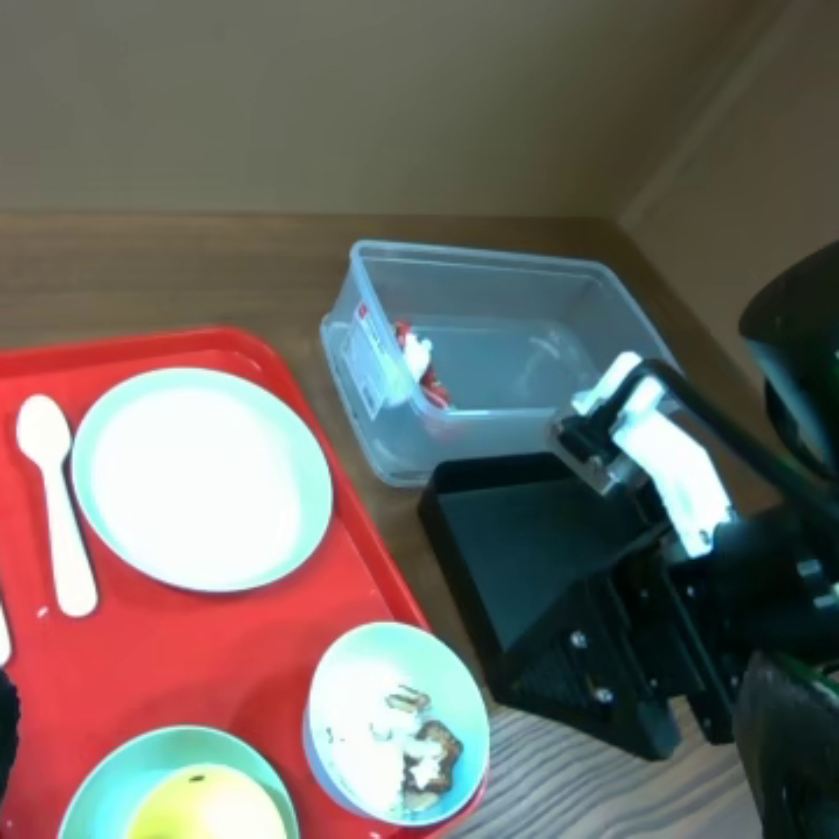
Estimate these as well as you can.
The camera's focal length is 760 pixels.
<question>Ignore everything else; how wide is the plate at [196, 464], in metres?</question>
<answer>0.182</answer>
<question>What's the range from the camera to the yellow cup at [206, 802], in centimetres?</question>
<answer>35.9</answer>
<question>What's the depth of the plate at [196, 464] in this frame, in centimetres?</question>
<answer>55.1</answer>
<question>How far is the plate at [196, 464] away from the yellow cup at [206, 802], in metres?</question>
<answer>0.249</answer>
